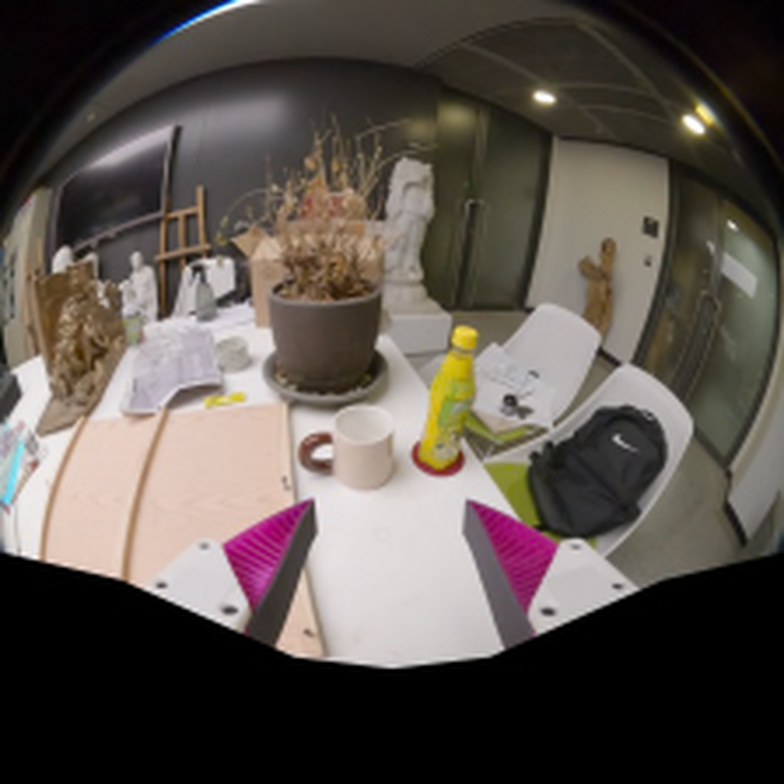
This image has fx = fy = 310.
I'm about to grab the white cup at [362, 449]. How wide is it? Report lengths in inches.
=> 4.9 inches
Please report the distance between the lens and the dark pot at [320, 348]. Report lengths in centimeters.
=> 52.8 centimeters
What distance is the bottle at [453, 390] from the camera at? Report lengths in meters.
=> 0.394 meters
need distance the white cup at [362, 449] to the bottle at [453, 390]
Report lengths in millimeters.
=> 141 millimeters
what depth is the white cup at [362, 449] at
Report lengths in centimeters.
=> 39.1 centimeters
